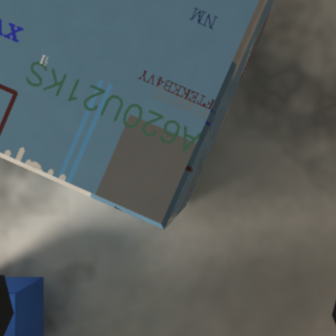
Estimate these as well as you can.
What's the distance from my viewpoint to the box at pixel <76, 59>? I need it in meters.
About 0.072 meters

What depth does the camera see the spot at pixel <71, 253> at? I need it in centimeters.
About 15.2 centimeters

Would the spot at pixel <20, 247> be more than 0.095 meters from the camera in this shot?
Yes

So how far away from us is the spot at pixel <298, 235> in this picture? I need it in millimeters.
About 145 millimeters

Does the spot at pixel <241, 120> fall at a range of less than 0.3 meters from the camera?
Yes

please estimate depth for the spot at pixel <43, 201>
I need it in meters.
About 0.154 meters

